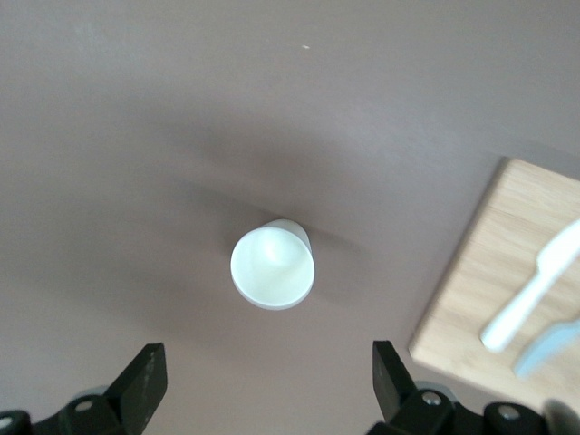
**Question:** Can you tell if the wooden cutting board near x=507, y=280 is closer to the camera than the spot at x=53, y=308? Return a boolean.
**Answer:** true

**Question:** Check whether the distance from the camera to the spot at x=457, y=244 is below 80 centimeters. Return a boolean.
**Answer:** true

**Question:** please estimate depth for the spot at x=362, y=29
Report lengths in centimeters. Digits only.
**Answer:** 33.8

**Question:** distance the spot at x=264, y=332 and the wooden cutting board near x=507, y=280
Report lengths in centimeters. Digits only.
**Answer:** 27.1

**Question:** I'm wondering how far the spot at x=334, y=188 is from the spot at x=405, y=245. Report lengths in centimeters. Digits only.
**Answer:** 9.7

